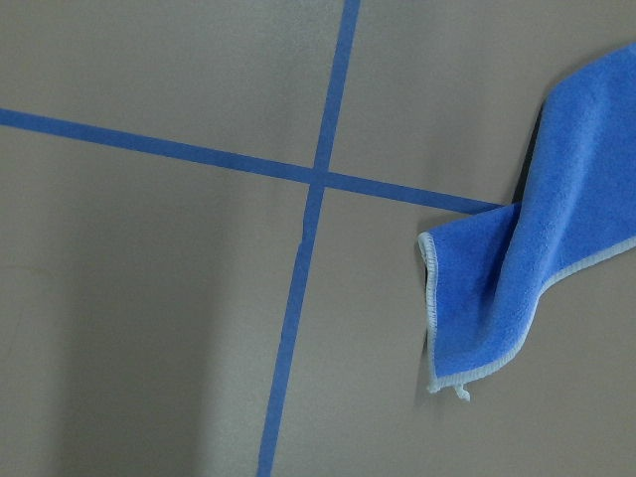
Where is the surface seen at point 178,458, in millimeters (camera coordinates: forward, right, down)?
(299, -92, 145)

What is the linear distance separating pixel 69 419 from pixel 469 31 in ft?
1.187

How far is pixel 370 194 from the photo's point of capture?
302 mm

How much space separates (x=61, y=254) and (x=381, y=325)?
21.0cm

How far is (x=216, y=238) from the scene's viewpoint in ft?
0.970

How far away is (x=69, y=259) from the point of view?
290 mm

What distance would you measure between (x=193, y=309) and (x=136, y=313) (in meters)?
0.036

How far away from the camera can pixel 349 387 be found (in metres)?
0.306

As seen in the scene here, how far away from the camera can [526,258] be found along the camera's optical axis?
0.291 meters

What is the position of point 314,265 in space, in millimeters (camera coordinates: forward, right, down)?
(301, -3, 19)

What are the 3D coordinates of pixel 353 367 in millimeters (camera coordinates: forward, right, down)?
(306, 23, 87)

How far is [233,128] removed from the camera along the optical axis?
29.4 centimetres

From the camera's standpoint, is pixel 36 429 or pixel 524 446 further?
pixel 524 446

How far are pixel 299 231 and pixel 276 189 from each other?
0.101 ft

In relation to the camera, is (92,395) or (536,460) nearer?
(92,395)

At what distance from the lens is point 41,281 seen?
28.9cm

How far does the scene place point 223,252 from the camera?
29.6 centimetres

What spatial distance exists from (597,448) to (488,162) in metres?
0.215

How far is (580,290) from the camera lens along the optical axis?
1.033 ft

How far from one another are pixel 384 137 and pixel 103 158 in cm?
17.9

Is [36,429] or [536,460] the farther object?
[536,460]
